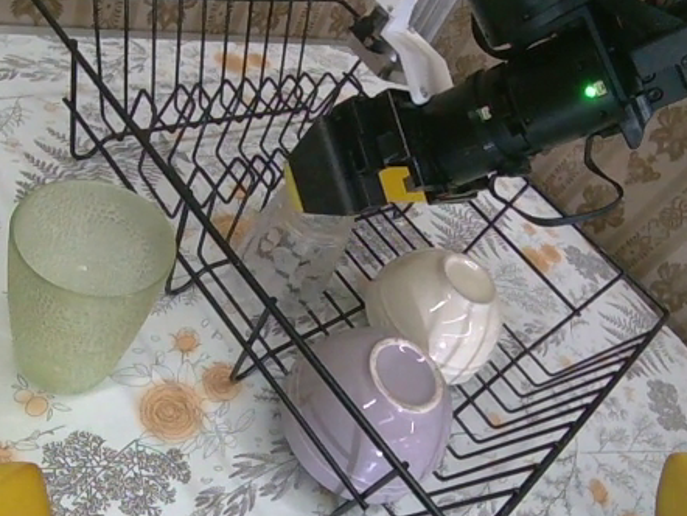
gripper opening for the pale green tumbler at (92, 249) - 7.2 centimetres
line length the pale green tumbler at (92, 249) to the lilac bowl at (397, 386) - 18.8 centimetres
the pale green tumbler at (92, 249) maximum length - 11.8 centimetres
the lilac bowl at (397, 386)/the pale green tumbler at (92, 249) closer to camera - the pale green tumbler
